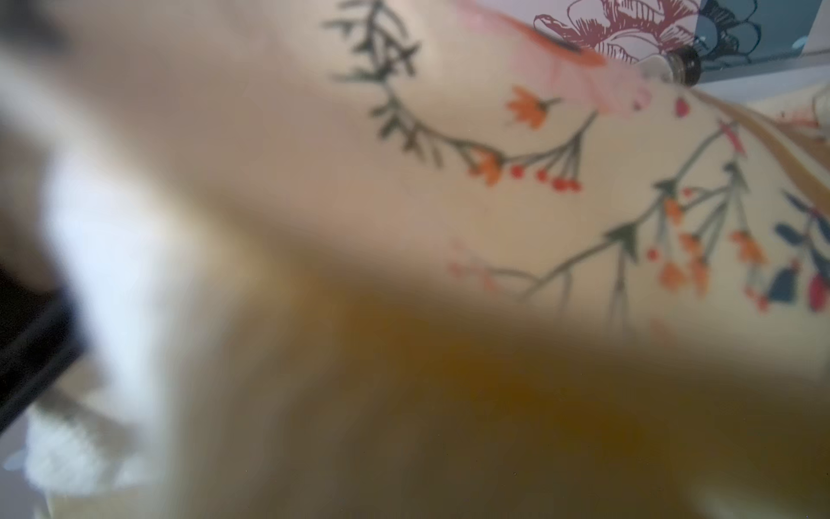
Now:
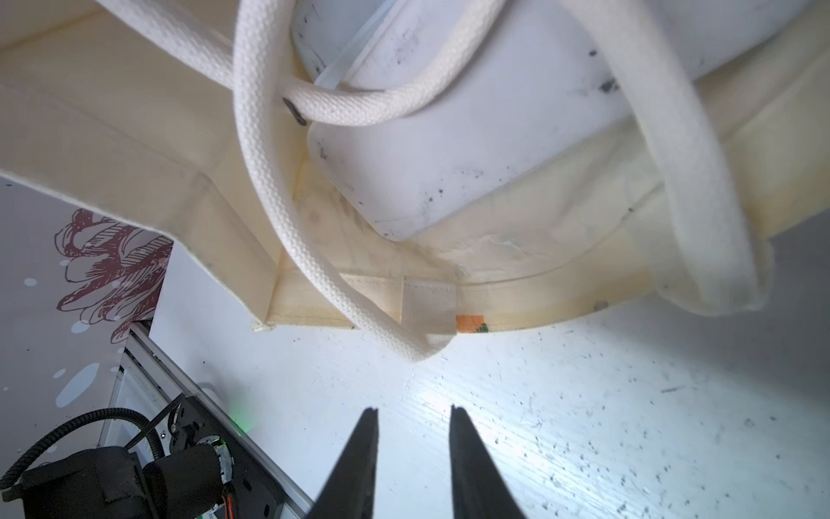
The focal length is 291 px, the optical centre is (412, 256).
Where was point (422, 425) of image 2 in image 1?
out of view
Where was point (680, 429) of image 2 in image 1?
out of view
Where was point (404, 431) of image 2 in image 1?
out of view
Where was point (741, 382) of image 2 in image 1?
out of view
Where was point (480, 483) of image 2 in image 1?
on the gripper
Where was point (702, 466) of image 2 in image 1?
out of view
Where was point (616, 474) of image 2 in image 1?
out of view
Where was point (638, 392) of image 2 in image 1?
out of view
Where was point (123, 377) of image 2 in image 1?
out of view
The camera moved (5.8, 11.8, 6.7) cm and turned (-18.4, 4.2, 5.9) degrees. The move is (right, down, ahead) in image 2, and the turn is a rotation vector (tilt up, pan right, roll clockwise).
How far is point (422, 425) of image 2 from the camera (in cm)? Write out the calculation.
Match in image 1: out of view, so can't triangulate
Depth: about 23.2 cm
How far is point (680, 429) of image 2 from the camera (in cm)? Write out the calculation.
Match in image 1: out of view, so can't triangulate
Depth: about 16.2 cm
